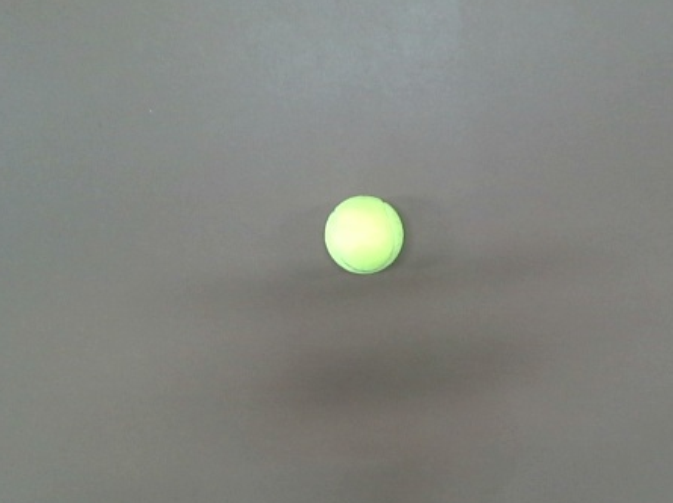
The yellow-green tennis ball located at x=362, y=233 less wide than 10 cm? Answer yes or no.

yes

